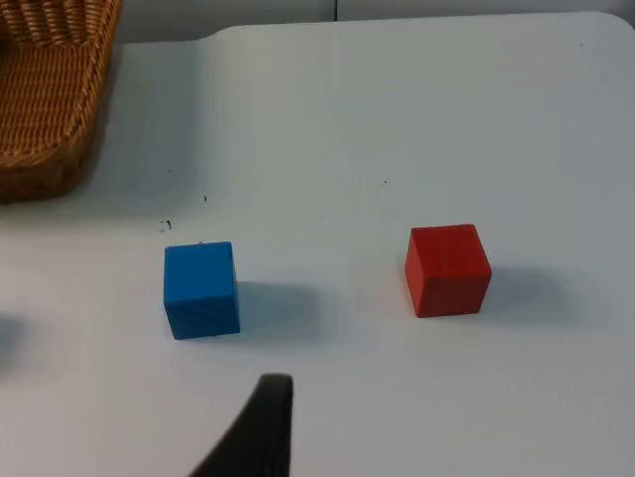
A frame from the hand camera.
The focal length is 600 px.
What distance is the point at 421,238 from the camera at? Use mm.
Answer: 451mm
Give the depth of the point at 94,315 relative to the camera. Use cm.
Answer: 47cm
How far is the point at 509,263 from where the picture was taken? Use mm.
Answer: 502mm
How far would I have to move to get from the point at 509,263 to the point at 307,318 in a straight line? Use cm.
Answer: 18cm
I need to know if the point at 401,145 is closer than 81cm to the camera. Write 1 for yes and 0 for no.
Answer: 1
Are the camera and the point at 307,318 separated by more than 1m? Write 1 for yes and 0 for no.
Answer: 0
